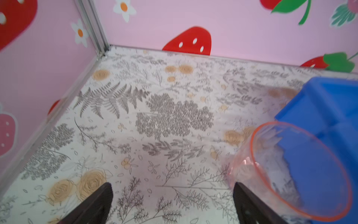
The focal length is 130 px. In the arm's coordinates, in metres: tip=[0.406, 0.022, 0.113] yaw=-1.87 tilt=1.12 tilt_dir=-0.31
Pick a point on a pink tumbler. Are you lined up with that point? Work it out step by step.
Pink tumbler: at (290, 170)
Spot straight below the gripper: (171, 203)
Gap right in the image ≈ 0.183 m
Gap up in the image ≈ 0.039 m
Image right, in the arm's axes = (cos(yaw), sin(yaw)) = (cos(-1.87), sin(-1.87)) = (-0.295, -0.956)
Image up, in the arm's axes = (-sin(yaw), cos(yaw)) = (0.956, -0.295)
Move = gap right · image right + gap up · image up = 0.183 · (-0.295, -0.956) + 0.039 · (0.956, -0.295) = (-0.017, -0.186) m
New position = tip + move = (0.406, 0.022) + (-0.017, -0.186) = (0.389, -0.164) m
Length of the move = √((-0.017)² + (-0.186)²) = 0.187 m
Lined up (within 0.02 m)? 0.187 ≥ 0.02, so no
